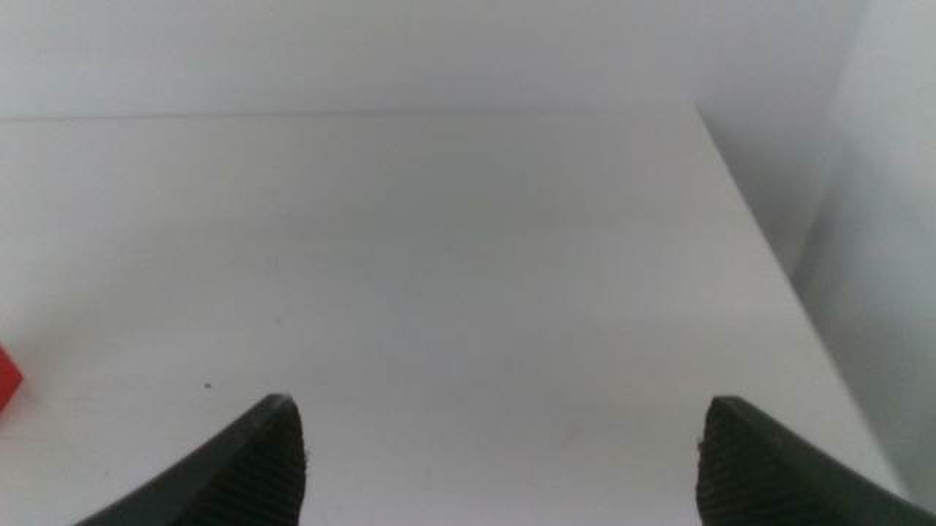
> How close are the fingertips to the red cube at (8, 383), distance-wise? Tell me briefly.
Close to 38.1 centimetres.
